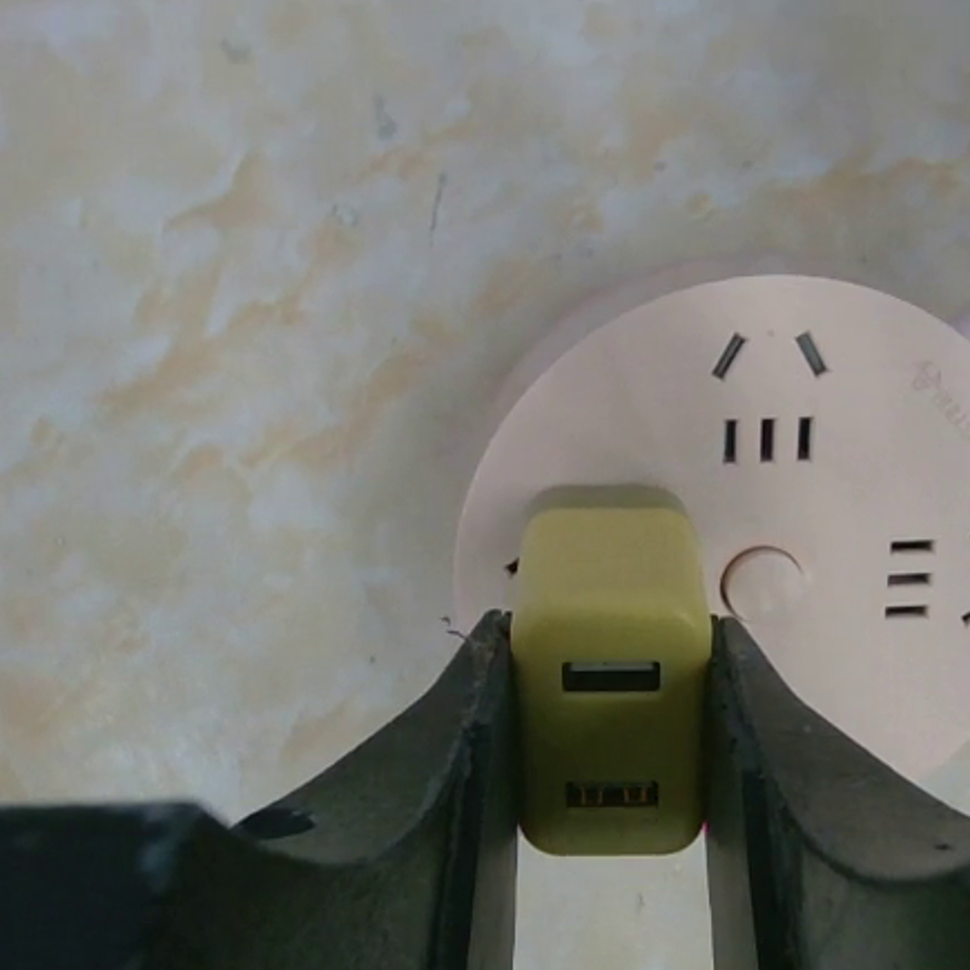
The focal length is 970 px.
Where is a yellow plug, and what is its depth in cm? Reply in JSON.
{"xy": [612, 627], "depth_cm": 12.0}
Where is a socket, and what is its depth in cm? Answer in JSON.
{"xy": [770, 393], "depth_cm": 15.7}
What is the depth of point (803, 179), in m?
0.243
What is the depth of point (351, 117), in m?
0.232
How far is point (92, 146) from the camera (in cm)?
22.6
